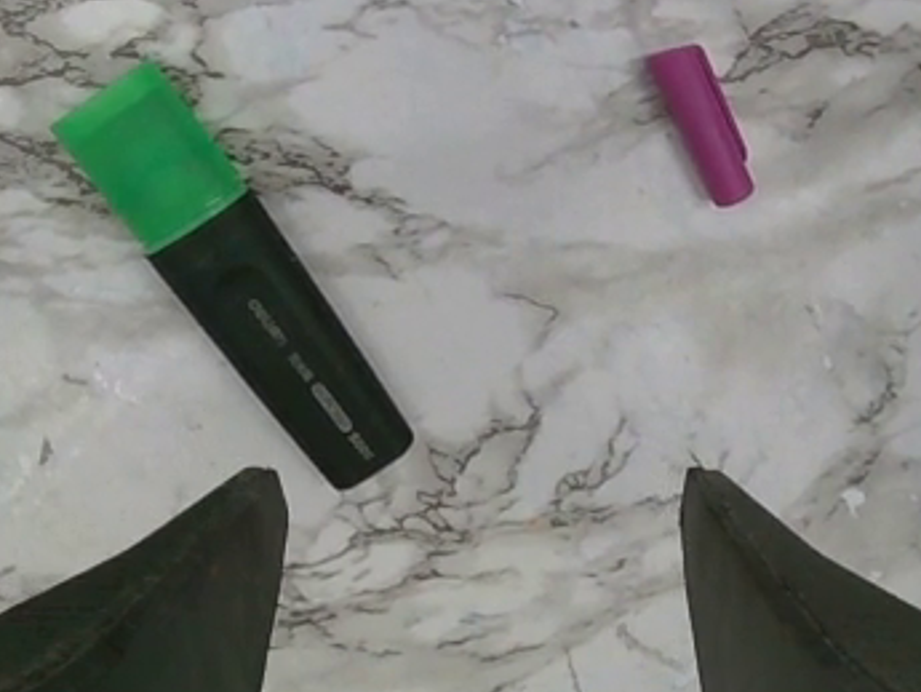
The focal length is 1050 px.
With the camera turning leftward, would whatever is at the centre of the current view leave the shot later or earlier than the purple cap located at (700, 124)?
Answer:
later
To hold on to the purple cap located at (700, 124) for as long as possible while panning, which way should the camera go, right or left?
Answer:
right
